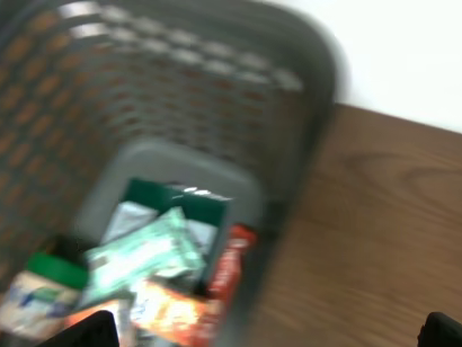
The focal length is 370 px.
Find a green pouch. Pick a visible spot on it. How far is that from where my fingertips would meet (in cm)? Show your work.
Where the fingertips would meet: pixel (261, 333), depth ~ 9.5 cm
Green pouch: pixel (144, 256), depth ~ 43.7 cm
Forward = object depth - fingertip depth = 43.7 - 9.5 = 34.2 cm
Right of the fingertips ~ -14.3 cm
Down from the fingertips ~ 2.9 cm
Straight-line distance = sqrt(forward**2 + right**2 + down**2) = sqrt(34.2**2 + (-14.3)**2 + 2.9**2) = 37.2 cm
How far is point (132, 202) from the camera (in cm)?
49.2
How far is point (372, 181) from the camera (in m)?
0.542
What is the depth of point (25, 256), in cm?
43.1
